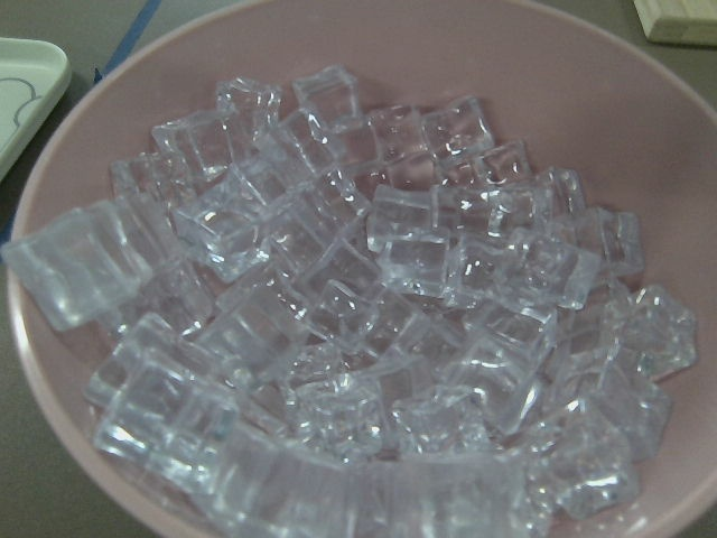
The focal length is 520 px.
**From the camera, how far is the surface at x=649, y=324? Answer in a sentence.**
I'd estimate 16.8 cm.

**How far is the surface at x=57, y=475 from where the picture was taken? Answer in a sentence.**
The camera is 19.3 cm from the surface at x=57, y=475.

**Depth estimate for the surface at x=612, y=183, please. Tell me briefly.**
20.1 cm from the camera.

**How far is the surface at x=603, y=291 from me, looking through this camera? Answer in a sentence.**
The surface at x=603, y=291 sits about 18.5 cm away.

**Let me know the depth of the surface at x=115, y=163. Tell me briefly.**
17.3 cm from the camera.

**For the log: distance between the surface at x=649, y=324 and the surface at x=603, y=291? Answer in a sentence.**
The distance is about 2.1 cm.

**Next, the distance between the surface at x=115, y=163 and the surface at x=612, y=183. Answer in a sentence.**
I'd say 18.1 cm.

